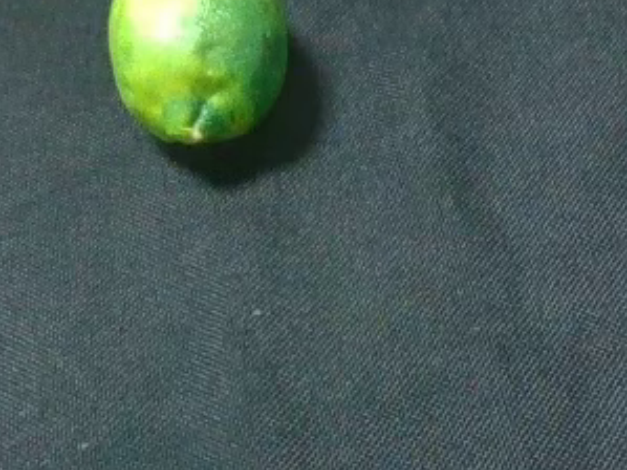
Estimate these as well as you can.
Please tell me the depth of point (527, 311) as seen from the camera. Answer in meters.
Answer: 0.420m, roughly.
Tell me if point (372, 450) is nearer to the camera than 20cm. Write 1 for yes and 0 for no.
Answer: 0
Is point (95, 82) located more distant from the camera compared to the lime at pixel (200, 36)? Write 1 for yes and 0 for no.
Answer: 1
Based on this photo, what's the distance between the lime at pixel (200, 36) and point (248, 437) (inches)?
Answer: Straight line: 5.3in.
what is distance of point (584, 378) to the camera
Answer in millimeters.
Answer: That's 403mm.
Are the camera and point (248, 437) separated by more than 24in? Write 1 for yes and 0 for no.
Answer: 0
